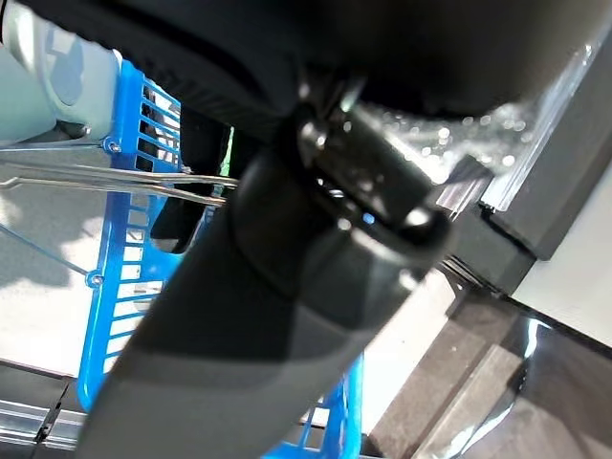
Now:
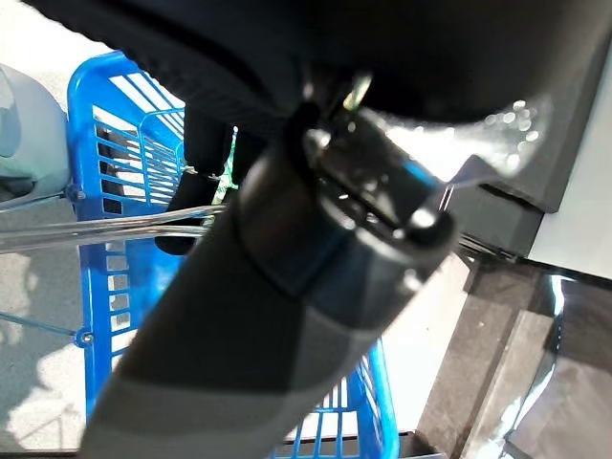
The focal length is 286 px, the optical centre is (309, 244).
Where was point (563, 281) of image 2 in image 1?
[540, 326]
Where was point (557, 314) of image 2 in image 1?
[526, 356]
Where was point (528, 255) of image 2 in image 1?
[512, 294]
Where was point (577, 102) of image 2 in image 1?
[590, 164]
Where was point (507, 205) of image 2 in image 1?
[504, 243]
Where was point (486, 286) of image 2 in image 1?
[467, 315]
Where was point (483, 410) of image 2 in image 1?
[436, 428]
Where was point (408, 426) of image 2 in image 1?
[365, 430]
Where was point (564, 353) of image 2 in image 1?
[525, 394]
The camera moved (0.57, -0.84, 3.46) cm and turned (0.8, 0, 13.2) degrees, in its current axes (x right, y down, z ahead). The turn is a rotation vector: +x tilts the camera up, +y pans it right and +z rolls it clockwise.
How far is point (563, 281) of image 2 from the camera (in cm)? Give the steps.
Match in image 1: (540, 326)
Lens distortion: small
With the camera's turn undone = (540, 326) rotated by (-0.8, 0, -13.2) degrees = (554, 275)
Shift in x = 554 - 563 = -9 px, too small to triangulate
Depth ~ 68.8 cm
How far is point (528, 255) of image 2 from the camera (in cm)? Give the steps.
Match in image 1: (512, 294)
Lens distortion: small
With the camera's turn undone = (512, 294) rotated by (-0.8, 0, -13.2) degrees = (519, 250)
Shift in x = 519 - 528 = -9 px, too small to triangulate
Depth ~ 61.7 cm
